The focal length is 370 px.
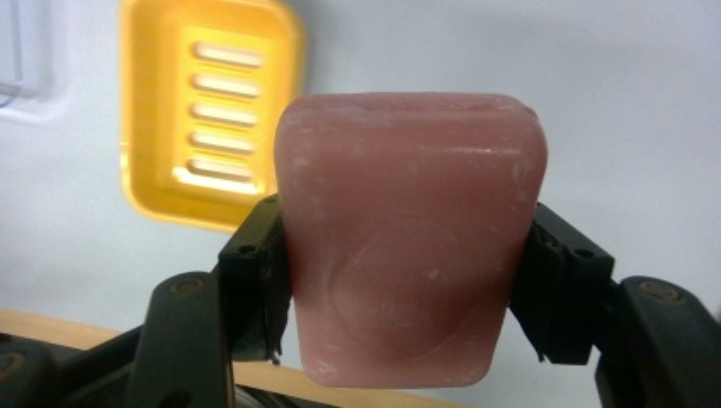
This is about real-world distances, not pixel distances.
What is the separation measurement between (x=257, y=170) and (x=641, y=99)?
24.2 cm

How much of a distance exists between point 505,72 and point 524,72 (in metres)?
0.01

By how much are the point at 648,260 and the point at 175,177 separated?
0.32 m

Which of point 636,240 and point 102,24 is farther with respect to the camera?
point 636,240

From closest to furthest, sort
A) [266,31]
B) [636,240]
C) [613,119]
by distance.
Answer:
1. [266,31]
2. [613,119]
3. [636,240]

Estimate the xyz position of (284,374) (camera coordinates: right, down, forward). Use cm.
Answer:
(-6.0, 13.6, 29.3)

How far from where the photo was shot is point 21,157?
24.4cm

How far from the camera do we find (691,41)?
0.22 m

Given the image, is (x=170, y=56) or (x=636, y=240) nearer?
(x=170, y=56)

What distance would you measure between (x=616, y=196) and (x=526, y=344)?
0.409 ft

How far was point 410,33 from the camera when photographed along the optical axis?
8.56 inches

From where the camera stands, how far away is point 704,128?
23.0cm

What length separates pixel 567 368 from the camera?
284 millimetres

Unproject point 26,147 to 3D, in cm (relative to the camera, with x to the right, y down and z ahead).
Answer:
(-22.0, -3.7, 24.2)

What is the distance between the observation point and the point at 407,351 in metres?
0.08

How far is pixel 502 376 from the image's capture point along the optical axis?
287 millimetres

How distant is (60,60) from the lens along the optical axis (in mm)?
225
